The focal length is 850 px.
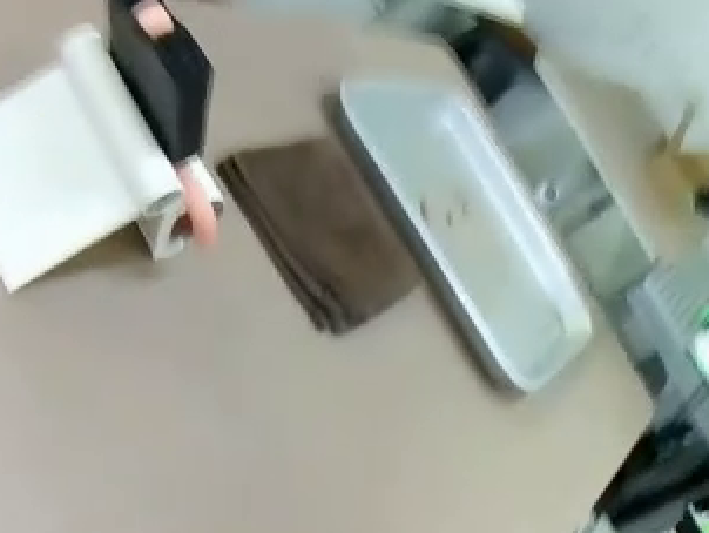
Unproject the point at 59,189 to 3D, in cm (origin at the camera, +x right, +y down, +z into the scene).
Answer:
(-16.2, -4.4, 44.9)

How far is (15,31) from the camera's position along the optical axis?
1.801ft

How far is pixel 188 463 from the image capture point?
1.552ft

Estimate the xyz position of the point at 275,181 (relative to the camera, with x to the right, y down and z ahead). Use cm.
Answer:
(-6.3, -6.8, 67.7)

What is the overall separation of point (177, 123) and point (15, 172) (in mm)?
109

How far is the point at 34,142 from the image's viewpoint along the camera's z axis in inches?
17.84

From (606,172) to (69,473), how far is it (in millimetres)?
1949

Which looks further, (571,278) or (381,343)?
(571,278)

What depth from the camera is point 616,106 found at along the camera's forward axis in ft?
8.98

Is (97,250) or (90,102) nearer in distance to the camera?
(90,102)

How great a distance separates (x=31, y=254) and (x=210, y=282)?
0.15 m

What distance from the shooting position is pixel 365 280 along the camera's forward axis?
0.70 metres

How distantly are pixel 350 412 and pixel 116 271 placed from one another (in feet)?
0.67

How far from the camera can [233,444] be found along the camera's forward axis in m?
0.51

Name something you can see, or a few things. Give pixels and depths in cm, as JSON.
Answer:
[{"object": "table", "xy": [120, 459], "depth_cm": 43.9}]

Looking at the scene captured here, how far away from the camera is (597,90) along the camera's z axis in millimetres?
2628

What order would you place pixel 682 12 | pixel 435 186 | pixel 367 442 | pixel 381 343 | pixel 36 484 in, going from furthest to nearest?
pixel 682 12
pixel 435 186
pixel 381 343
pixel 367 442
pixel 36 484

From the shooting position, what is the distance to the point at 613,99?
9.035 ft
